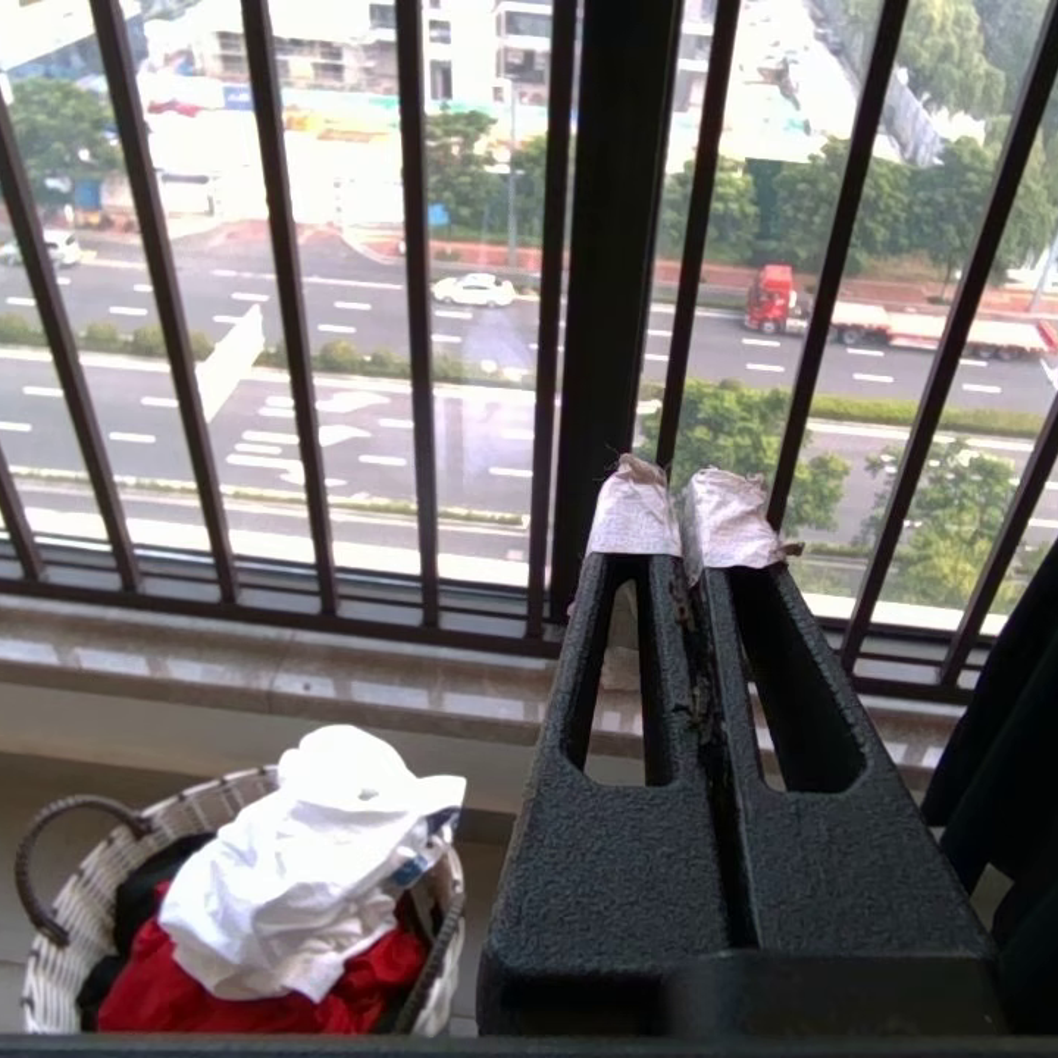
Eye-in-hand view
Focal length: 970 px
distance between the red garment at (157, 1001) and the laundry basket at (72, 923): 5.3 in
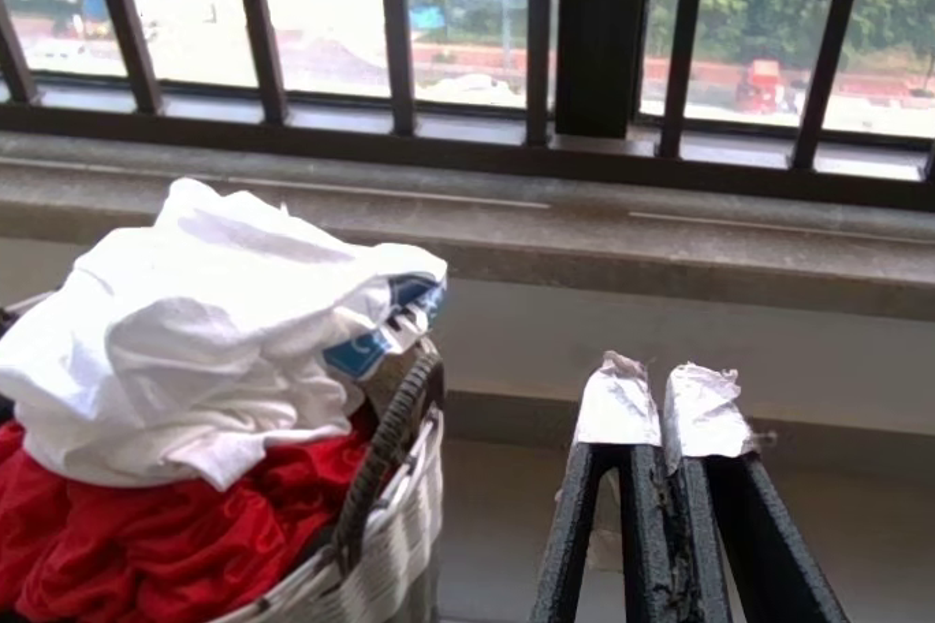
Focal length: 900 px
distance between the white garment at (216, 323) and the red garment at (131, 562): 5.4 in
